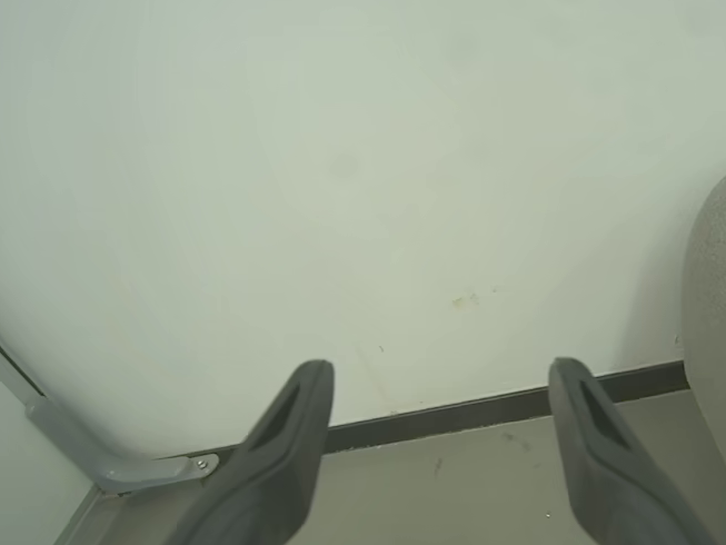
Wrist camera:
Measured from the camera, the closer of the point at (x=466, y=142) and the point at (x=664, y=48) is the point at (x=664, y=48).
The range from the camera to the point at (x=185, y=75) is sixty-one centimetres.
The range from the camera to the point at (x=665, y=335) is sixty-three centimetres.
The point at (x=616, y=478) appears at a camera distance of seven centimetres.
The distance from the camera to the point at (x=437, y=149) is fifty-nine centimetres.
